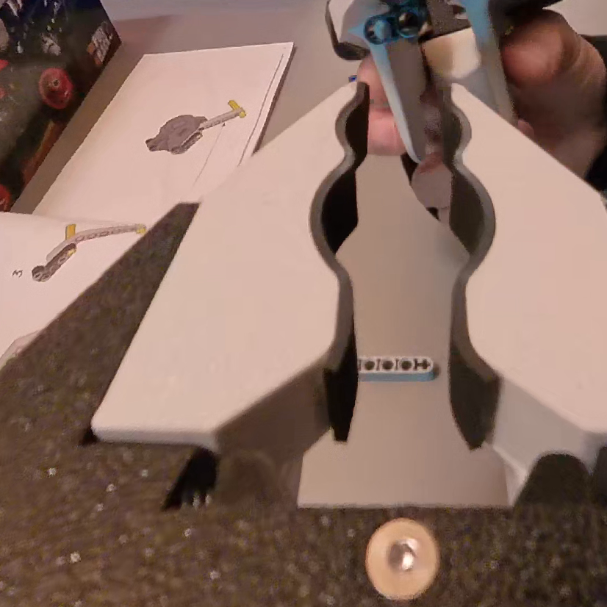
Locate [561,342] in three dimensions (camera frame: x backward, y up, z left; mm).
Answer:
(-72, -5, -32)

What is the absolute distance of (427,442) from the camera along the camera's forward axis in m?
0.251

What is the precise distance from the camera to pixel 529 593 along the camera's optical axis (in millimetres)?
53

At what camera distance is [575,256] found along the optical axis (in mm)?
81

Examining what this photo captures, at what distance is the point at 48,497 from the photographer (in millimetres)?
70

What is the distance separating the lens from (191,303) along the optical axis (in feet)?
0.278

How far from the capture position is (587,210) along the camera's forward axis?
3.46 inches

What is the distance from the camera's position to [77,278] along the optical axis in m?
0.308

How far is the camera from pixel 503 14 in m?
0.172

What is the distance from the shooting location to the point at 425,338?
275 mm

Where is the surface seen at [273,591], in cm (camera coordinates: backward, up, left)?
(-5.6, -2.2, 0.1)

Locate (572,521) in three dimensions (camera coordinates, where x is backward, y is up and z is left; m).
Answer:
(-0.056, -0.019, -0.025)
